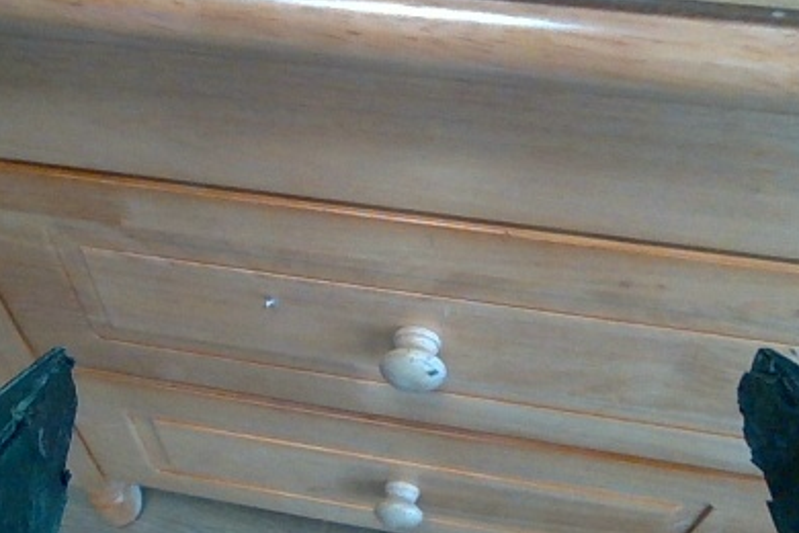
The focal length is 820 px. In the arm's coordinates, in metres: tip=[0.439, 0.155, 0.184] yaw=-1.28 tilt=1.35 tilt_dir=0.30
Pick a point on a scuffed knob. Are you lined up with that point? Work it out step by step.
Scuffed knob: at (412, 365)
Going straight down, the gripper lands at: (387, 464)
Offset right in the picture ~ 0.017 m
Offset up in the picture ~ 0.118 m
Picture right, in the arm's axes = (cos(yaw), sin(yaw)) = (cos(-1.28), sin(-1.28)) = (0.287, -0.958)
Picture up, in the arm's axes = (-sin(yaw), cos(yaw)) = (0.958, 0.287)
Move = offset right * picture right + offset up * picture up = 0.017 * (0.287, -0.958) + 0.118 * (0.958, 0.287) = (0.118, 0.018) m
Goal = tip + move = (0.439, 0.155) + (0.118, 0.018) = (0.557, 0.173) m
Length of the move = sqrt(0.118**2 + 0.018**2) = 0.119 m
Lined up (within 0.02 m)? 0.119 >= 0.02, so no
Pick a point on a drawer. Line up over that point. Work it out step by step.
Drawer: at (580, 341)
Going straight down, the gripper lands at: (387, 464)
Offset right in the picture ~ 0.078 m
Offset up in the picture ~ 0.124 m
Picture right, in the arm's axes = (cos(yaw), sin(yaw)) = (cos(-1.28), sin(-1.28)) = (0.287, -0.958)
Picture up, in the arm's axes = (-sin(yaw), cos(yaw)) = (0.958, 0.287)
Move = offset right * picture right + offset up * picture up = 0.078 * (0.287, -0.958) + 0.124 * (0.958, 0.287) = (0.141, -0.039) m
Goal = tip + move = (0.439, 0.155) + (0.141, -0.039) = (0.580, 0.116) m
Length of the move = sqrt(0.141**2 + (-0.039)**2) = 0.146 m
Lined up to begin with (within 0.02 m)? 0.146 >= 0.02, so no
